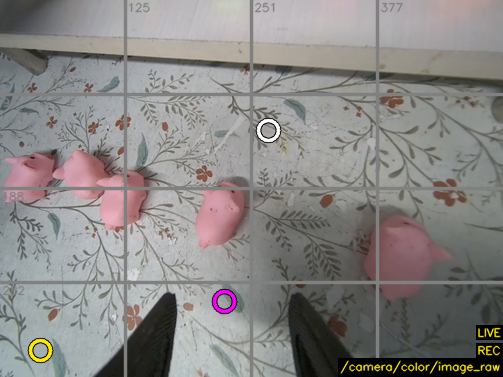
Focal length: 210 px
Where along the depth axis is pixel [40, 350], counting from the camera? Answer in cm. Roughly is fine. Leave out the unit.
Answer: 17
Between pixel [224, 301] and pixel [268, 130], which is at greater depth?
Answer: pixel [268, 130]
